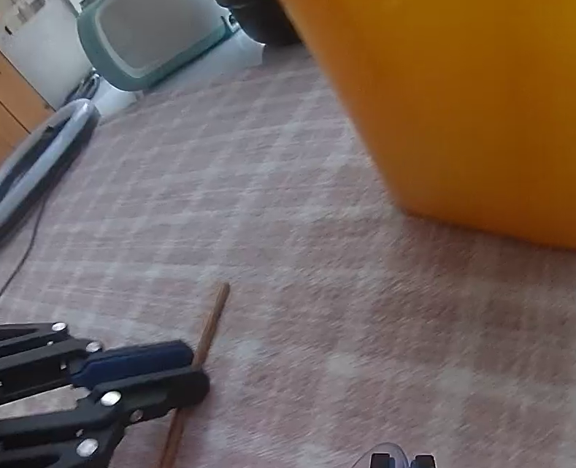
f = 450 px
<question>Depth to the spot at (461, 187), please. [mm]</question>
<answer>166 mm.</answer>
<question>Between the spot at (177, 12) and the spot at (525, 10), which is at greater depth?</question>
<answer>The spot at (177, 12).</answer>
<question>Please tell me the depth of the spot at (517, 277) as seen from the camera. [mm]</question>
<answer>162 mm.</answer>
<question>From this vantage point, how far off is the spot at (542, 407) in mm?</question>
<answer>126 mm.</answer>
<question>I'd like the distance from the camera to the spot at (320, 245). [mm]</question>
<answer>220 mm.</answer>
